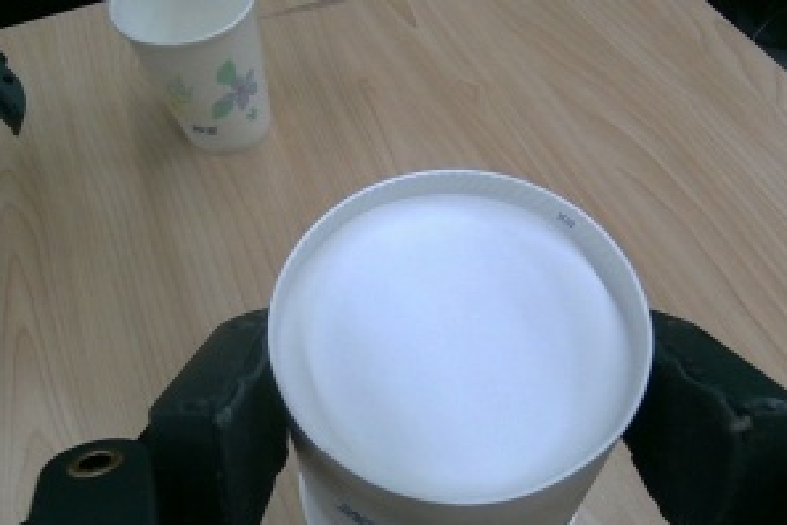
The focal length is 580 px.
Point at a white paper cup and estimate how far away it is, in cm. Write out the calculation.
Pixel: (462, 322)
Edge pixels: (273, 300), (597, 469)
Size in the image = √((597 − 273)² + (469 − 300)²) = 365 px
Physical size ≈ 5.1 cm
Depth = focal length × physical size ÷ size in the image = 580 × 5.1 ÷ 365 = 8.1 cm
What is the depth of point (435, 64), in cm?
37.5
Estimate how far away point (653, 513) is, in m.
0.24
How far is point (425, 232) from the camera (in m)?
0.10
